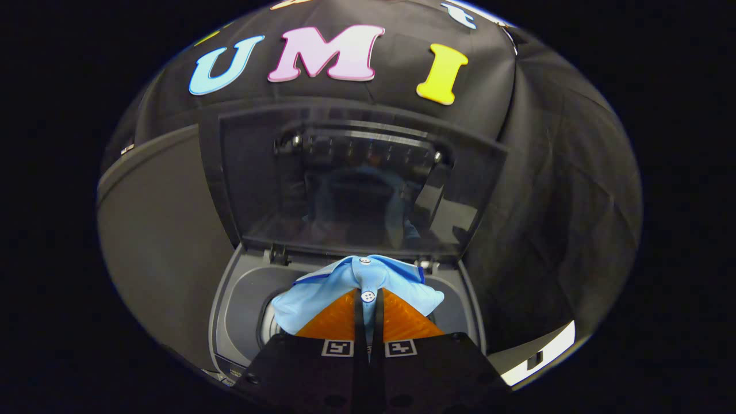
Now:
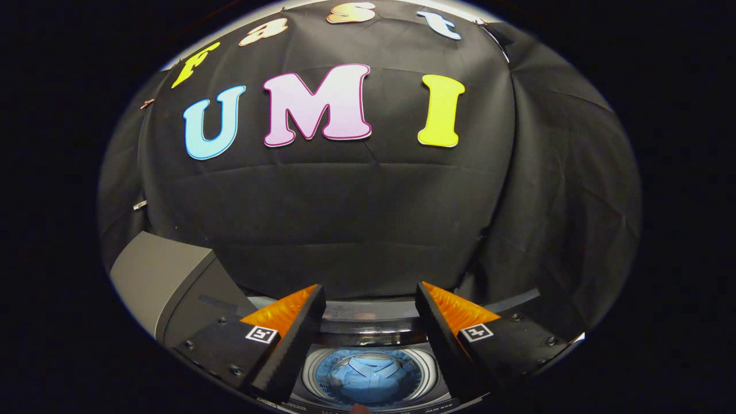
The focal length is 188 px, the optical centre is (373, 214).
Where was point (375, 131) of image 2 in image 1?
[378, 76]
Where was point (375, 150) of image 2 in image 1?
[374, 92]
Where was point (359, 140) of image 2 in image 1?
[361, 81]
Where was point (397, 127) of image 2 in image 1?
[399, 77]
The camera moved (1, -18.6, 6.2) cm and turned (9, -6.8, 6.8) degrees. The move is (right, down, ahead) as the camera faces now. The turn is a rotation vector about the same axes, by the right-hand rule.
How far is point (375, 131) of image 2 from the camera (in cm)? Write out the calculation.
Match in image 1: (378, 76)
Lens distortion: too large to triangulate
Depth by eye ≈ 45.8 cm
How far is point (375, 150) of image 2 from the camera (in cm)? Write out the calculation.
Match in image 1: (374, 92)
Lens distortion: too large to triangulate
Depth by eye ≈ 48.7 cm
